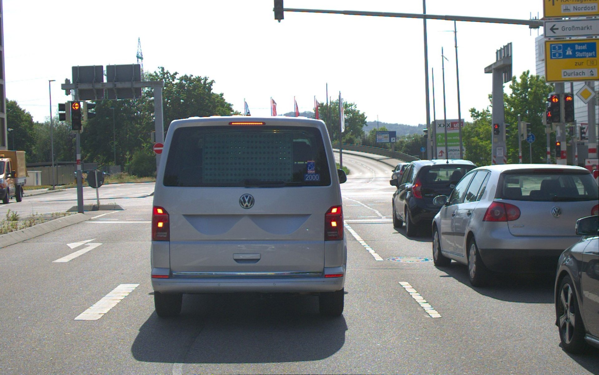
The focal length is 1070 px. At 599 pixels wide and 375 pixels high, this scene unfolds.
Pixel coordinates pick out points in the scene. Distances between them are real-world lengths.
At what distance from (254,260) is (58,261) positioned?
7482mm

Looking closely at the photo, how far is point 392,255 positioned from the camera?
57.2ft

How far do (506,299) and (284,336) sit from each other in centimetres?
348

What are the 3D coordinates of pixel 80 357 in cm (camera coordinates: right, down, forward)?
(-173, 137, 855)

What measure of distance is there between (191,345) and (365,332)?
160 centimetres

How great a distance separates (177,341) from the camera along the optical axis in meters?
9.24

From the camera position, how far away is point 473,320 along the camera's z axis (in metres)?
10.4

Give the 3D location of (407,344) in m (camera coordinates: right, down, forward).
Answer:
(0.93, 1.36, 9.09)

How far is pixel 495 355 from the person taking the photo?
8.50 metres

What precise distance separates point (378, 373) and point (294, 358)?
814 mm

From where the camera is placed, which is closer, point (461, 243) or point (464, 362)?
point (464, 362)

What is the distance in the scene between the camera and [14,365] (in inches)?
321

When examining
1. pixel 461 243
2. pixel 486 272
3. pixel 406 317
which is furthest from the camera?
pixel 461 243

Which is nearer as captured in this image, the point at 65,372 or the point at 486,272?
the point at 65,372

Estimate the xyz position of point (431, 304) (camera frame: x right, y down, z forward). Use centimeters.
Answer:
(143, 128, 1141)

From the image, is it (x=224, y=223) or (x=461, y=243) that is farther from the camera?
(x=461, y=243)

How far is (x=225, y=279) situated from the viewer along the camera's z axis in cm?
980

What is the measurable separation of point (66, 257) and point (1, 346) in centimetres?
819

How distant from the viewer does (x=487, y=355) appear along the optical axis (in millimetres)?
8536

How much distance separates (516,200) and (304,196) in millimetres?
3518

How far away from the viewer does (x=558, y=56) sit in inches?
1198

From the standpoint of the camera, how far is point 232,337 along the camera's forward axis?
9.42m

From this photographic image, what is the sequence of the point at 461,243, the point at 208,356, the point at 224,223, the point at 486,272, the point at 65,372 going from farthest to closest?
the point at 461,243 → the point at 486,272 → the point at 224,223 → the point at 208,356 → the point at 65,372
